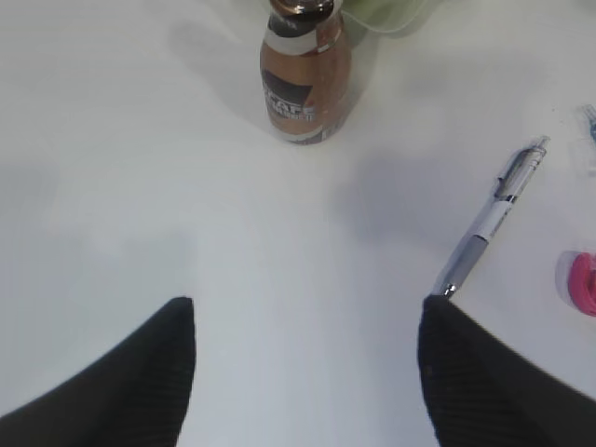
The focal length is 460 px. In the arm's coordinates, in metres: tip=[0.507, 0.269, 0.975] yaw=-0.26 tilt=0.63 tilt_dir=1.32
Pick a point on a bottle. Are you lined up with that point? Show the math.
Bottle: pixel (304, 50)
Going straight down, the gripper lands at: (304, 331)
Offset right in the picture ≈ -0.001 m
Offset up in the picture ≈ 0.144 m
Picture right, in the arm's axes = (cos(yaw), sin(yaw)) = (cos(-0.26), sin(-0.26)) = (0.966, -0.257)
Picture up, in the arm's axes = (-sin(yaw), cos(yaw)) = (0.257, 0.966)
Move = offset right × picture right + offset up × picture up = -0.001 × (0.966, -0.257) + 0.144 × (0.257, 0.966) = (0.036, 0.139) m
New position = tip + move = (0.507, 0.269) + (0.036, 0.139) = (0.543, 0.408) m
Distance to move = √(0.036² + 0.139²) = 0.144 m
Lined up (within 0.02 m)? 0.144 ≥ 0.02, so no
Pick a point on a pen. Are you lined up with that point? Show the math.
Pen: pixel (524, 163)
Going straight down, the gripper lands at: (304, 331)
Offset right in the picture ≈ 0.159 m
Offset up in the picture ≈ 0.119 m
Picture right, in the arm's axes = (cos(yaw), sin(yaw)) = (cos(-0.26), sin(-0.26)) = (0.966, -0.257)
Picture up, in the arm's axes = (-sin(yaw), cos(yaw)) = (0.257, 0.966)
Move = offset right × picture right + offset up × picture up = 0.159 × (0.966, -0.257) + 0.119 × (0.257, 0.966) = (0.184, 0.074) m
New position = tip + move = (0.507, 0.269) + (0.184, 0.074) = (0.691, 0.343) m
Distance to move = √(0.184² + 0.074²) = 0.198 m
Lined up (within 0.02 m)? 0.198 ≥ 0.02, so no
